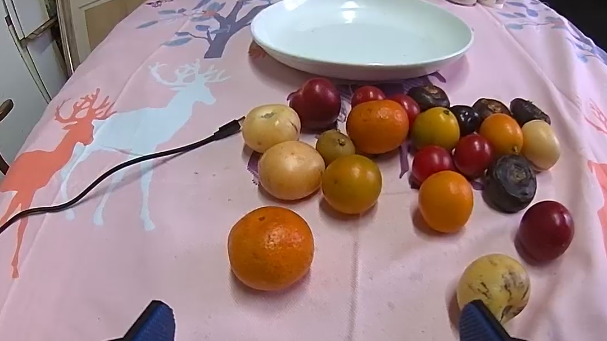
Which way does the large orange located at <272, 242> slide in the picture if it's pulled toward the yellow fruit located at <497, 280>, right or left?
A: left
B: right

B

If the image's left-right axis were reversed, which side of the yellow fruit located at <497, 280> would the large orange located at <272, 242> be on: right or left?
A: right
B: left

A

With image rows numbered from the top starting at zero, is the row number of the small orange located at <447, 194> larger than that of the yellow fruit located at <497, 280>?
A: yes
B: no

B

